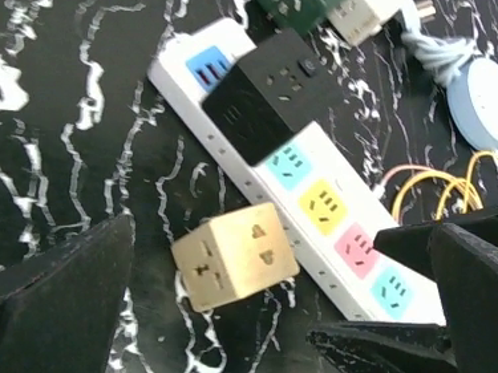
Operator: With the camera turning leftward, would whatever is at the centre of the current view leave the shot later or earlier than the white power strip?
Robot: later
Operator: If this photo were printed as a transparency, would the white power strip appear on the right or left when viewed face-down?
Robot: left
